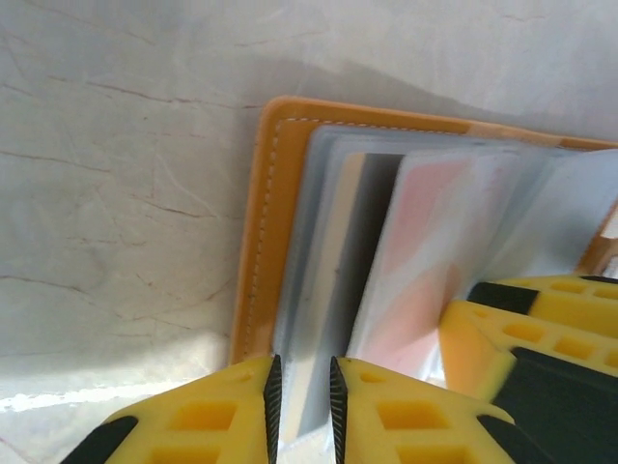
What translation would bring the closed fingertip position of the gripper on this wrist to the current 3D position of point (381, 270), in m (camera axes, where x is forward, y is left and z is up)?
(0.008, -0.020, 0.025)

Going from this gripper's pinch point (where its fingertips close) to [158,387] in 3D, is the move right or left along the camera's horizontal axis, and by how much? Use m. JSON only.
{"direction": "left", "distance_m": 0.039}

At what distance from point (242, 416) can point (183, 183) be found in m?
0.046

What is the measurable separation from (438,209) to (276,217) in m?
0.046

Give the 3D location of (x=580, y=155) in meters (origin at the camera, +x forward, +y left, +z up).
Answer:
(0.133, -0.098, 0.028)

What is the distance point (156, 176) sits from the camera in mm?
76

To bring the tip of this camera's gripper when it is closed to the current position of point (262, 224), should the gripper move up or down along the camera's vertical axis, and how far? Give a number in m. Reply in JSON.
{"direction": "up", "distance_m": 0.037}

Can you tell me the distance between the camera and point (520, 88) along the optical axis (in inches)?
4.33

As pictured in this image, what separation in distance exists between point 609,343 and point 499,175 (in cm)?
5.2

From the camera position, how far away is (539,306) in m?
0.126

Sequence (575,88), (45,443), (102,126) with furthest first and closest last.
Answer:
1. (575,88)
2. (45,443)
3. (102,126)

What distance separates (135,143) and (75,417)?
0.070 metres

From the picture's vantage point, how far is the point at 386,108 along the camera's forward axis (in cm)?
9.2

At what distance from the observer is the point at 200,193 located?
0.081 metres

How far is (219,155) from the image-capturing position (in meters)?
0.080

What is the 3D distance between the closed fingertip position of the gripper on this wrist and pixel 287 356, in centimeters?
1.1

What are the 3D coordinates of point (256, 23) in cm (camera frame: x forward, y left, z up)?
(7.1, 0.9, 4.0)

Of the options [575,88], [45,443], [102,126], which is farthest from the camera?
[575,88]

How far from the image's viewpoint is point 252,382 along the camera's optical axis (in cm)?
7.5

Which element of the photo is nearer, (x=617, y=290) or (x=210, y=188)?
(x=210, y=188)

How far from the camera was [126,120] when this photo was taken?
6.9cm

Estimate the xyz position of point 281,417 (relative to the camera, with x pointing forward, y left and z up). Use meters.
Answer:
(0.112, 0.007, -0.055)

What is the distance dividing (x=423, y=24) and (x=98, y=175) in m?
0.078

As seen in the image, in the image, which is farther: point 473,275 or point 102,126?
point 473,275

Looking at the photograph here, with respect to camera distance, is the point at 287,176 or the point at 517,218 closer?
the point at 287,176

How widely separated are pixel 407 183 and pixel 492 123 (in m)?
0.041

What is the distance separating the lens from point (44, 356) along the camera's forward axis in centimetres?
8.2
